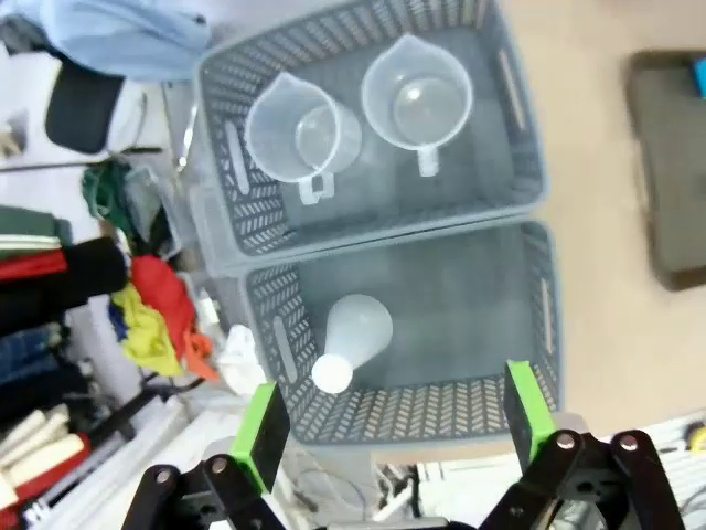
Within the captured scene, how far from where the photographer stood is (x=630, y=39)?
1.119ft

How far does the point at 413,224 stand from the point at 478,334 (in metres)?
0.205

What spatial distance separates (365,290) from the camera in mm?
496

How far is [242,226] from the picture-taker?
40.3cm

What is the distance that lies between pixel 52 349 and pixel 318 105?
3.770 feet

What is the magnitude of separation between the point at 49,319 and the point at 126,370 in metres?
1.103

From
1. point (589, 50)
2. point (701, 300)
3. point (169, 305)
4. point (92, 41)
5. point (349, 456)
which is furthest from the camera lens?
point (349, 456)

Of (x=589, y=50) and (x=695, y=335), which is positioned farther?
(x=695, y=335)

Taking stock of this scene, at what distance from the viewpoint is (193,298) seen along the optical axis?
59.89 inches

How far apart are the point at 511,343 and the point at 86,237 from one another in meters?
1.982

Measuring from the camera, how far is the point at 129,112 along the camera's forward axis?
1.526m

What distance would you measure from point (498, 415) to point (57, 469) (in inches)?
51.35

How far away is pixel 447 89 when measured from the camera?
41.1 centimetres

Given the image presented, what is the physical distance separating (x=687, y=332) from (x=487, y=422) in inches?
12.61

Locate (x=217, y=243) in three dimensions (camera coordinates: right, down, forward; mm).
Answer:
(-553, -112, 1543)

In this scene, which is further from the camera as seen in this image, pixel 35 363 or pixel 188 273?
pixel 188 273

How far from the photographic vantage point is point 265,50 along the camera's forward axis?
36.9 cm

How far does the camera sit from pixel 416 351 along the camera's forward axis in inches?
19.59

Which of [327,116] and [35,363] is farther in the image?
[35,363]

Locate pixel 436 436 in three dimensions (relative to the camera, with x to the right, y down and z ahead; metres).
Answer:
(0.085, 0.175, 0.395)

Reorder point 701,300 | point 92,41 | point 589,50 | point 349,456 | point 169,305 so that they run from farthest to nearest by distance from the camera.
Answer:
point 349,456 → point 169,305 → point 92,41 → point 701,300 → point 589,50

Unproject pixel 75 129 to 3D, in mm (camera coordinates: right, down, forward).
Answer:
(-1010, -510, 1130)

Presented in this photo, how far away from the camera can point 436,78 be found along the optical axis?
0.400 metres
